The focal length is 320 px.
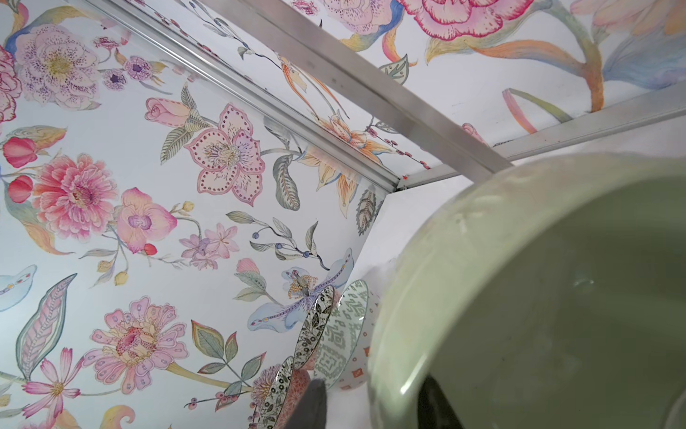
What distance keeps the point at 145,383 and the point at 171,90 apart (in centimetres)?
49.3

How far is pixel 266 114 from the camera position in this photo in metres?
0.62

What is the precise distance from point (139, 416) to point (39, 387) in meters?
0.15

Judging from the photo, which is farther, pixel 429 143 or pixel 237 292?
pixel 237 292

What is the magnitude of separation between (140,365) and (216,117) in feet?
1.43

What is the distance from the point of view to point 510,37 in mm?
252

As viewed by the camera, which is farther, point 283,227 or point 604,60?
point 283,227

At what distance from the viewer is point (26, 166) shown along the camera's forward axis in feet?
1.82

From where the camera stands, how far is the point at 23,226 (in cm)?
55.2

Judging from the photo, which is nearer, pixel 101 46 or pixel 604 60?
pixel 604 60

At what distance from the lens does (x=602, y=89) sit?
0.24 m

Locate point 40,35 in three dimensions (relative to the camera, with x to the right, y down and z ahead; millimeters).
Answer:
(-494, -275, 560)

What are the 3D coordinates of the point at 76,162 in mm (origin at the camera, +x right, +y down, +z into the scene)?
(-445, -82, 569)

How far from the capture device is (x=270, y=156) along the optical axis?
0.64 meters

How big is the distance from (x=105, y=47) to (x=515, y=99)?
665mm

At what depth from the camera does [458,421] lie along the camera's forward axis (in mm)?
72

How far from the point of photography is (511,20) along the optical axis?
239 millimetres
